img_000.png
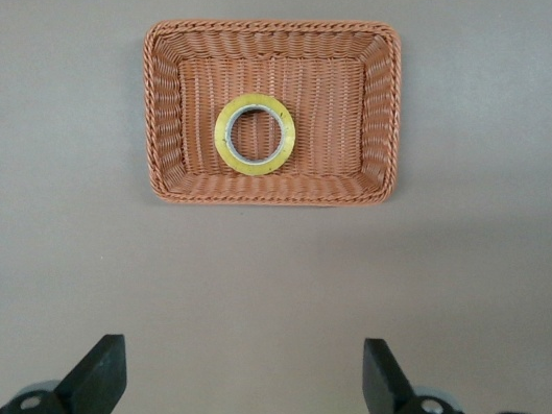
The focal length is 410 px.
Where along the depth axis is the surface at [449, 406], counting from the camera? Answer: 10.5 cm, roughly.
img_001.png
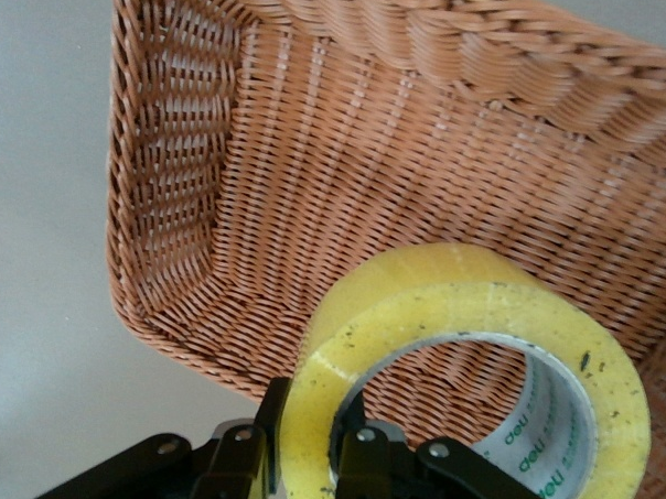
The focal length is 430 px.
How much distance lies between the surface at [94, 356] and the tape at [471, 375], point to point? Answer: Best guess: 34.6 cm.
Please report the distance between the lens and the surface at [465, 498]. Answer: Its depth is about 9.3 cm.
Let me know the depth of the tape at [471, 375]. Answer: About 27.7 cm.
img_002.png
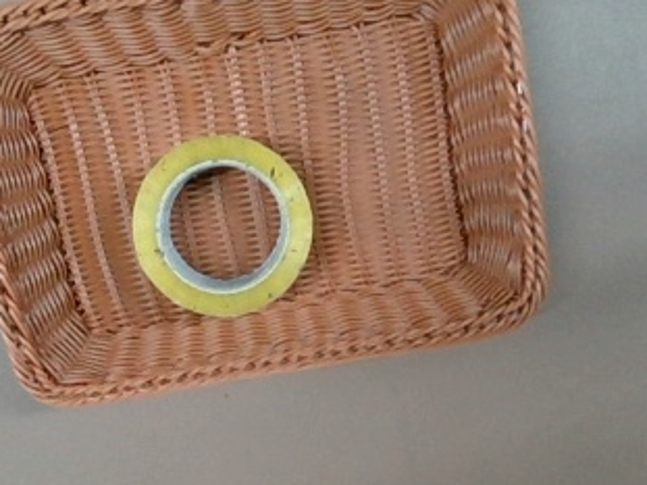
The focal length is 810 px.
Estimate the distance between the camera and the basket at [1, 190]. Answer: It's roughly 50.5 cm from the lens.
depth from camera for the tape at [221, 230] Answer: Estimated at 55.7 cm.
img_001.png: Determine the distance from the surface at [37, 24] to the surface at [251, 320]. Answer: Looks like 24.2 cm.
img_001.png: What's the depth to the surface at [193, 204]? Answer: It's about 27.7 cm away.
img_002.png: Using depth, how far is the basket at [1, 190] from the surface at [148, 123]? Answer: ~10.6 cm
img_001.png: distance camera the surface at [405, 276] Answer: Depth: 12.2 cm.
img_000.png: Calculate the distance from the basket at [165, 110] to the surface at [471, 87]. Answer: Approximately 45.4 cm.
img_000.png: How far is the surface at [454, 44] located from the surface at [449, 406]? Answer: Best guess: 61.3 cm.
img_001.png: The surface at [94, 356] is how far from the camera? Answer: 40.9 cm.
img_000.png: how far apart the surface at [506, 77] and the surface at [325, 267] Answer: It comes to 39.6 cm.
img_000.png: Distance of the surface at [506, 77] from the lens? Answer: Roughly 60.5 cm.
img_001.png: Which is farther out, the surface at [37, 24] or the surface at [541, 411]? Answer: The surface at [37, 24] lies farther out.
